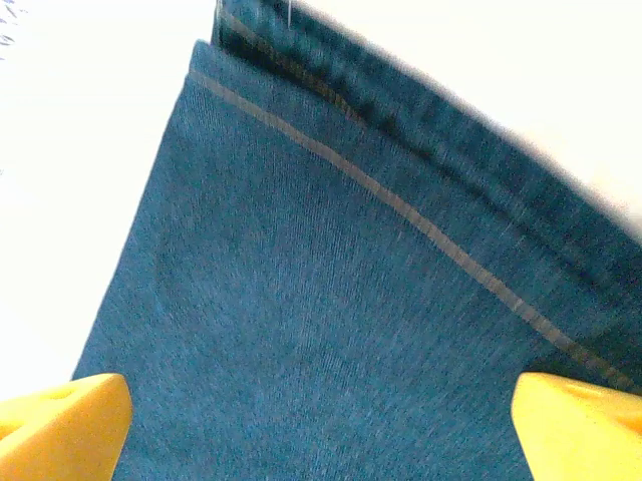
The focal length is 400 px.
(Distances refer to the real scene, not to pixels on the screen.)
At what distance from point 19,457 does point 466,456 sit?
0.106 meters

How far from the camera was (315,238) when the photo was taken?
5.26 inches

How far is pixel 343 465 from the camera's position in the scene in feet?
0.448

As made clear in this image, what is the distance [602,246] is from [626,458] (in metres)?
0.049

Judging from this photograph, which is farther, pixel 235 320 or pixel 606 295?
pixel 235 320

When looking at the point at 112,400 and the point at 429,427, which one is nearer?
the point at 112,400

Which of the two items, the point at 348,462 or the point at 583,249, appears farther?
the point at 348,462

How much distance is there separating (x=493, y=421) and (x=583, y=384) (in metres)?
0.031

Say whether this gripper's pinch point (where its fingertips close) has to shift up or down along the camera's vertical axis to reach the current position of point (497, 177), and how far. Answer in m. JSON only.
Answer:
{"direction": "up", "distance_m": 0.053}

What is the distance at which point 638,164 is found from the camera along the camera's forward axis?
0.089m

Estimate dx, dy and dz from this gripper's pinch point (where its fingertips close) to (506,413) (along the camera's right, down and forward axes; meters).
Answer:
(0.049, 0.010, 0.012)

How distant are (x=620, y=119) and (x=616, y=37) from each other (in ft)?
0.064

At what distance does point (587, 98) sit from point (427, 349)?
0.077 meters

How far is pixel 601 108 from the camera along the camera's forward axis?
9.3 centimetres

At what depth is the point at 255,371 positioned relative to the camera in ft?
0.506

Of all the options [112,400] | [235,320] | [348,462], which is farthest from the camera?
[235,320]

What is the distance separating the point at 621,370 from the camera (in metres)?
0.090

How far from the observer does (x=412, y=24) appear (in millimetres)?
124

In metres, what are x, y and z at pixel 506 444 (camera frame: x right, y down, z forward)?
(0.050, 0.054, 0.106)

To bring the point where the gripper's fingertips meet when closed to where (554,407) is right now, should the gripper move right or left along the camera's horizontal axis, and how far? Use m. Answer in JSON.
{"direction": "right", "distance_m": 0.047}

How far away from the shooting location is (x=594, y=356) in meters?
0.093

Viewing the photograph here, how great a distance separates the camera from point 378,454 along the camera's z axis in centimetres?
12.8

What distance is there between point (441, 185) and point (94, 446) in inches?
4.10

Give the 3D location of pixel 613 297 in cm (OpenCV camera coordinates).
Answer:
(6.7, 1.2, 9.0)

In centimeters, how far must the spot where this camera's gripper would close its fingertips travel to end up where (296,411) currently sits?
5.9

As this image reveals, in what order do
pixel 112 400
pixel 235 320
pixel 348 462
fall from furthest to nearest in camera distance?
pixel 235 320 > pixel 348 462 > pixel 112 400

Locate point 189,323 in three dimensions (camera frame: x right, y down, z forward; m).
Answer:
(-0.056, 0.033, 0.168)
